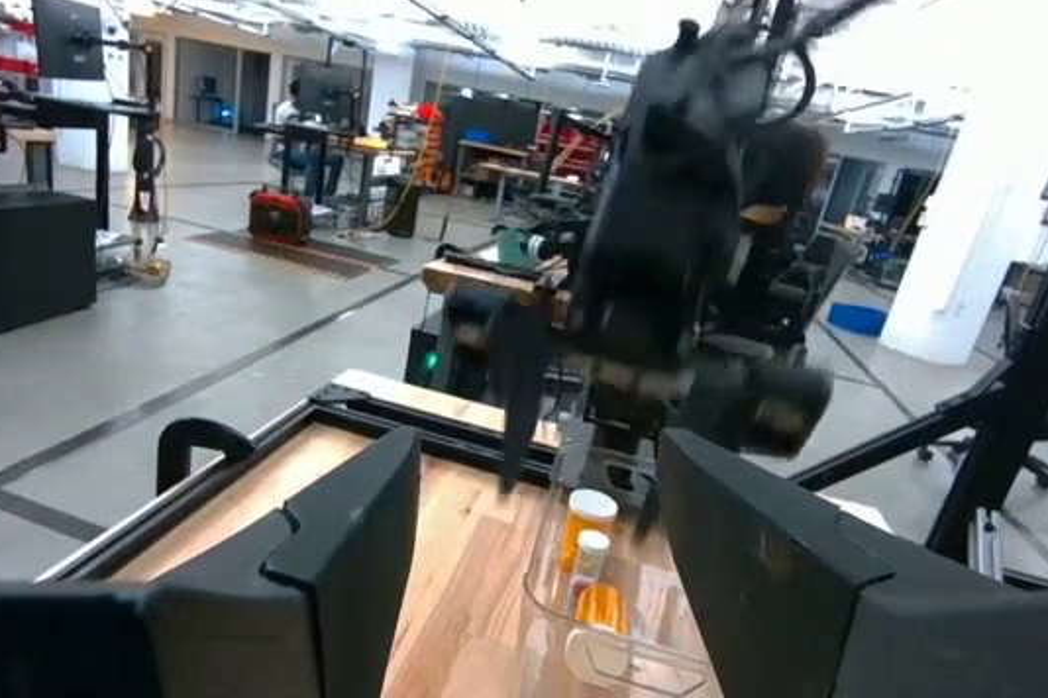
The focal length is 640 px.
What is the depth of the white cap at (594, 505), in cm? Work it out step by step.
True size ≈ 4.7 cm
Opposite edges: (569, 497), (617, 513)
Apparent size = √((617 − 569)² + (513 − 497)²) = 51 px
Distance from the camera = focal length × true size ÷ apparent size = 640 × 4.7 ÷ 51 = 59.0 cm
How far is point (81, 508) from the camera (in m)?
1.94
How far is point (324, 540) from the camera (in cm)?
6.7
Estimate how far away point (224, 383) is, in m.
2.94
